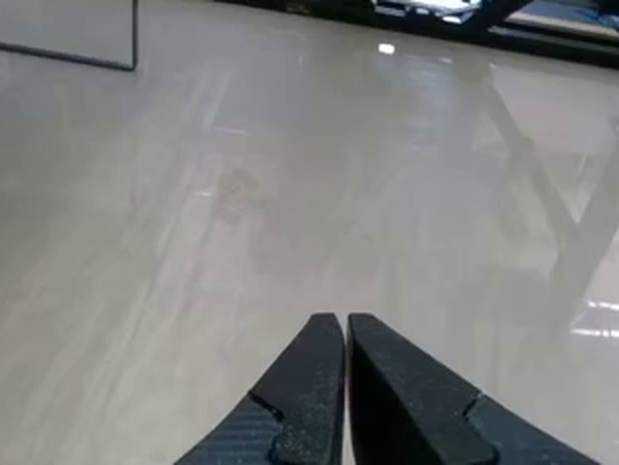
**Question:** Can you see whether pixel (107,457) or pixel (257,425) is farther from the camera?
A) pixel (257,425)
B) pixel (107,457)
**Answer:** B)

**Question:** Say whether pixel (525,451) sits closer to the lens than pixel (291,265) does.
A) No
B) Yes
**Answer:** B)

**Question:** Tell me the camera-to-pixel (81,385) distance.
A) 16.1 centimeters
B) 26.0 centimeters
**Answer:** B)

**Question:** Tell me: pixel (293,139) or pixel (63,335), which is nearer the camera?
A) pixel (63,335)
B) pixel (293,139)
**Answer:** A)

